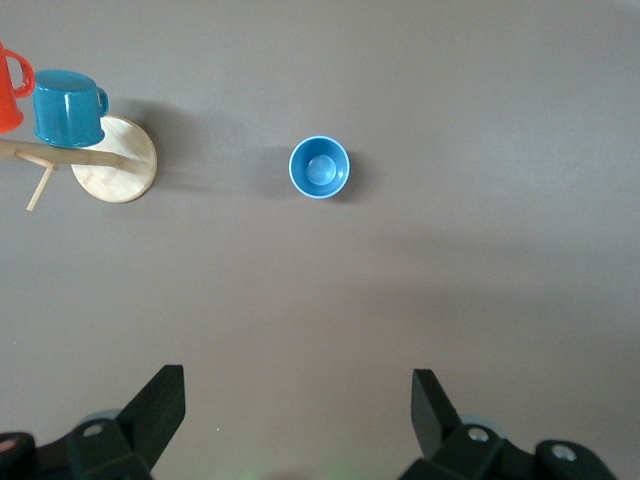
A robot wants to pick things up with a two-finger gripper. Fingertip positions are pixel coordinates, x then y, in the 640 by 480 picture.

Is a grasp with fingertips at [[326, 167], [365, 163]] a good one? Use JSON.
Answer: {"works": true}

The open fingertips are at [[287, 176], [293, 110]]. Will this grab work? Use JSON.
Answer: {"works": false, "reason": "slips"}

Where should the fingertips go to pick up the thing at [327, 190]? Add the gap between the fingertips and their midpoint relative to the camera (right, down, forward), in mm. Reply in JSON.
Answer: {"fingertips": [[297, 141], [336, 195]], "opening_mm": 90, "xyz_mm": [-8, -102, 527]}

